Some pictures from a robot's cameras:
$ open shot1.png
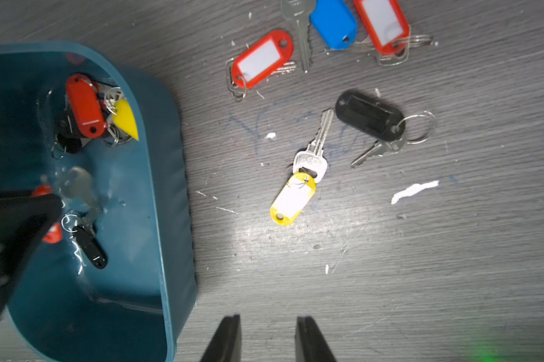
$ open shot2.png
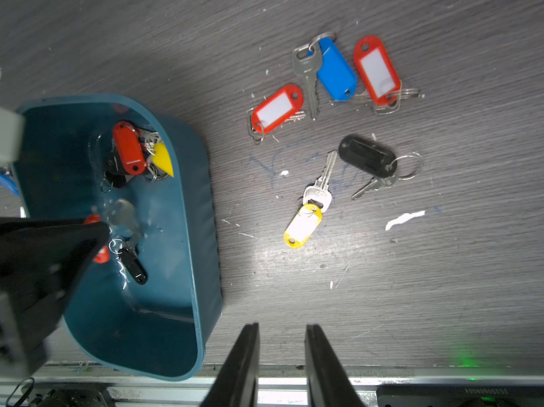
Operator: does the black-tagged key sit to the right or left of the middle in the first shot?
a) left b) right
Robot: b
